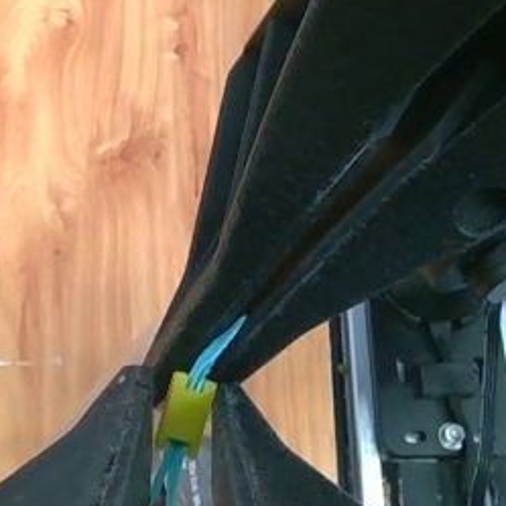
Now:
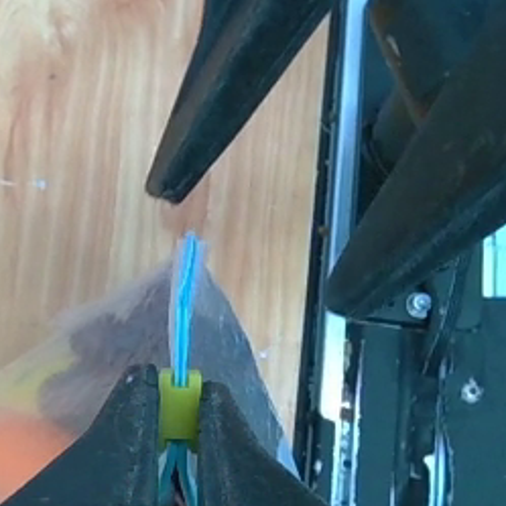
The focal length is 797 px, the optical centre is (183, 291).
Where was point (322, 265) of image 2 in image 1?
[346, 403]
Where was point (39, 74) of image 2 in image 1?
[44, 251]
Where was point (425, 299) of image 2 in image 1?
[457, 430]
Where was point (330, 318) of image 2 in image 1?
[364, 457]
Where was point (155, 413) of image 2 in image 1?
on the gripper
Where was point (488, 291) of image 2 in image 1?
out of view
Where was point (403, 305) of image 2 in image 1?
[435, 438]
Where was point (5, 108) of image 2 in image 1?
[14, 289]
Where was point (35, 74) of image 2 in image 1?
[40, 252]
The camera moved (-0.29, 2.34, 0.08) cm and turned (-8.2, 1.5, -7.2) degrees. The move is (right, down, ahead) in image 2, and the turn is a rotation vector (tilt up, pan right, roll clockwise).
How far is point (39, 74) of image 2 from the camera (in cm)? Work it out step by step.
Same point in image 1: (44, 251)
Lens distortion: small
Corrected for the turn = (44, 251) rotated by (8.2, -1.5, 7.2) degrees = (33, 116)
Disparity in y = 116 - 74 = 42 px
Pixels from centre = 116 - 291 = -175 px
Depth = (focal length × move down - pixels from centre × move ahead) / disparity = (797 × 2.34 - (-175) × 0.08) / 42 = (1864.98 - (-14)) / 42 = 1878.98 / 42 = 44.7 cm
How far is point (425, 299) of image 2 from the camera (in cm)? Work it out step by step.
Same point in image 1: (457, 430)
Lens distortion: small
Corrected for the turn = (457, 430) rotated by (8.2, -1.5, 7.2) degrees = (417, 345)
Disparity in y = 345 - 299 = 46 px
Pixels from centre = 345 - 291 = 54 px
Depth = (focal length × move down - pixels from centre × move ahead) / disparity = (797 × 2.34 - 54 × 0.08) / 46 = (1864.98 - 4.32) / 46 = 1860.66 / 46 = 40.4 cm
